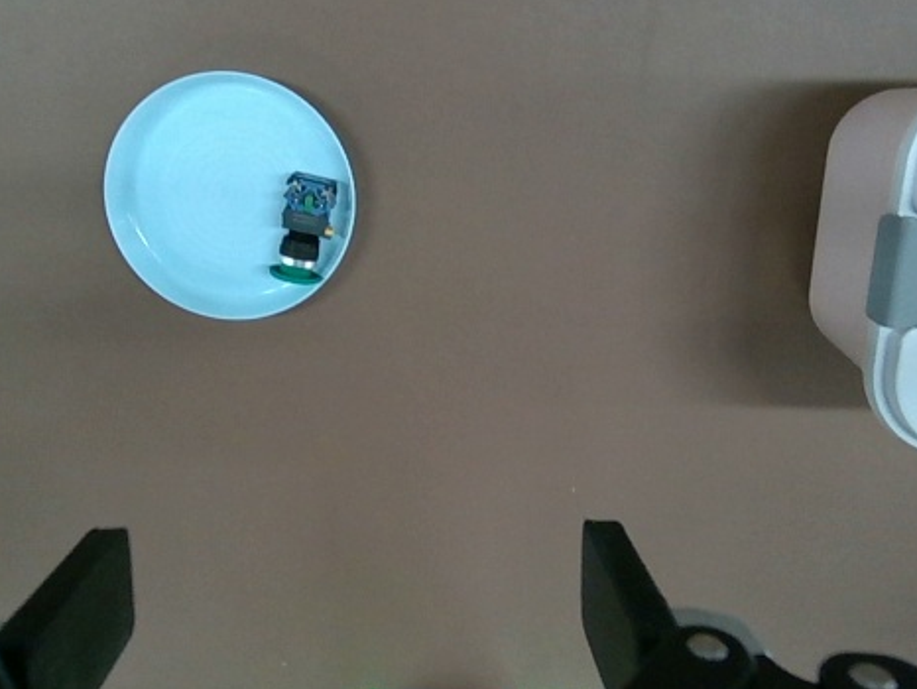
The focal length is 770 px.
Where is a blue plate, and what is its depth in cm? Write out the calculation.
Location: (197, 191)
Edges: (103, 195), (355, 195)
Apparent size = 355 − 103 = 252 px
Actual size ≈ 18.6 cm
Depth = focal length × actual size ÷ apparent size = 770 × 18.6 ÷ 252 = 56.8 cm
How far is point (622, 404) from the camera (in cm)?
61.5
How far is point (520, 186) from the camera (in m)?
0.572
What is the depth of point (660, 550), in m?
0.647
